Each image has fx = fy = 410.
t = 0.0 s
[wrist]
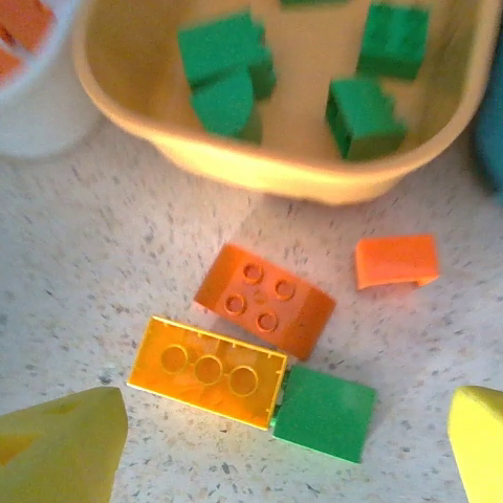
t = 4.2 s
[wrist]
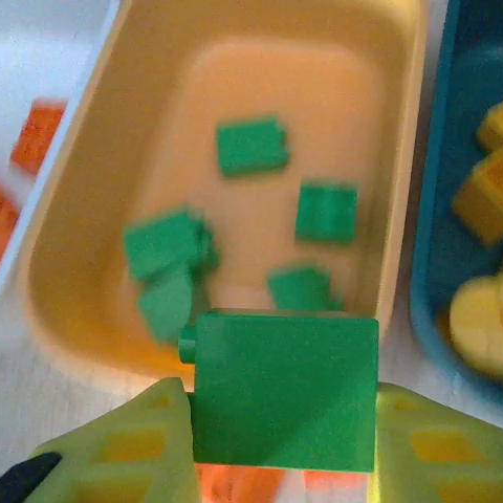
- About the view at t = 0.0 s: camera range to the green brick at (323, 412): 0.17 m
